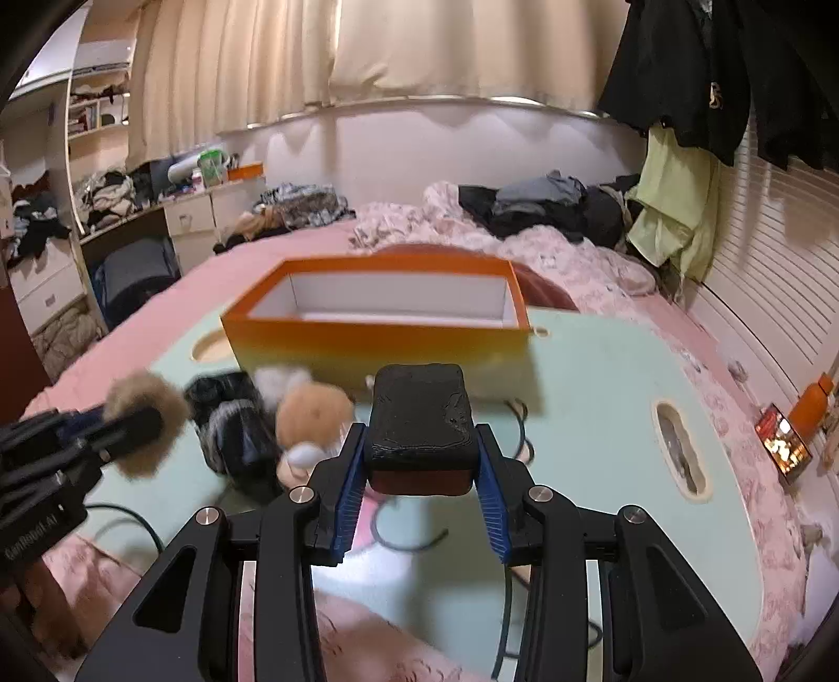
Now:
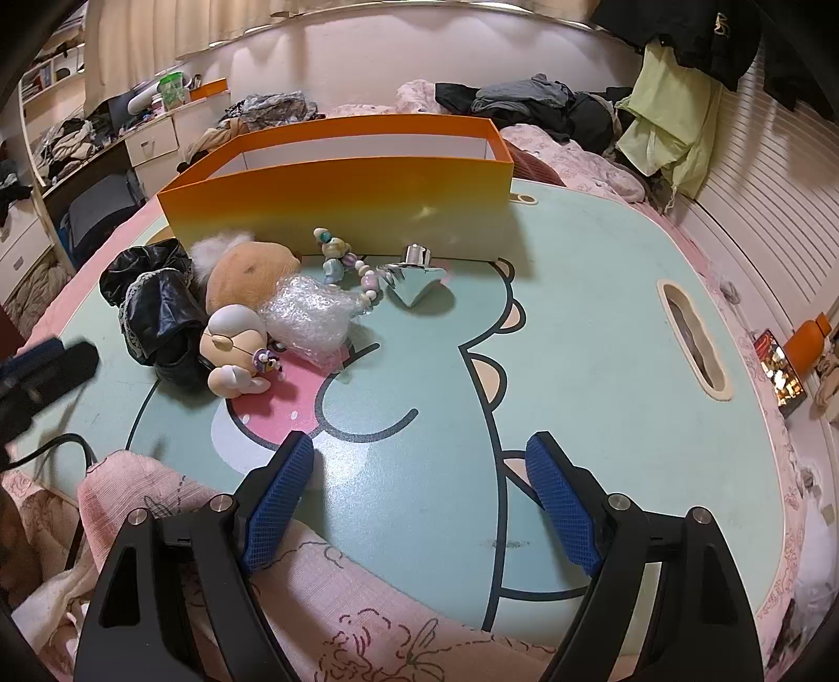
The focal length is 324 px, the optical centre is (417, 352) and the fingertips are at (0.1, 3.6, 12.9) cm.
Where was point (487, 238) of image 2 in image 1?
[505, 382]
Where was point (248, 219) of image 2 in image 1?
[304, 355]
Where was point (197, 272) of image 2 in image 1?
[264, 401]
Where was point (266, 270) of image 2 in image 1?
[329, 415]
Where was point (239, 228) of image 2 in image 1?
[297, 362]
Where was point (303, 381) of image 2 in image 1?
[362, 506]
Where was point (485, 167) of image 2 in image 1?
[506, 335]
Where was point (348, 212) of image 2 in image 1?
[392, 358]
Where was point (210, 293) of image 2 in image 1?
[280, 426]
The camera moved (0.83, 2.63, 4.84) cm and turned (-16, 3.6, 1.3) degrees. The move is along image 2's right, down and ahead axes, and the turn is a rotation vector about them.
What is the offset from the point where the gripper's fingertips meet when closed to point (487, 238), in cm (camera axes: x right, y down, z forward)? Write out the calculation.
Same point in image 1: (505, 382)
Lens distortion: too large to triangulate
Estimated depth ≈ 17.8 cm
Right of the camera ≈ 4.1 cm
Down from the camera ≈ -6.6 cm
From the fingertips = (right, down, depth) − fingertips = (4.1, -6.6, 17.8) − (0.1, 3.6, 12.9) = (4.0, -10.2, 4.9) cm
Would the fingertips close on that exact spot? no
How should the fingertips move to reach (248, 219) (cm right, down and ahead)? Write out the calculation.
Same point in image 1: (304, 355)
Lens distortion: too large to triangulate
Estimated depth ≈ 17.2 cm
Right of the camera ≈ -10.6 cm
Down from the camera ≈ -8.4 cm
From the fingertips = (right, down, depth) − fingertips = (-10.6, -8.4, 17.2) − (0.1, 3.6, 12.9) = (-10.7, -12.0, 4.3) cm
Would the fingertips close on that exact spot? no
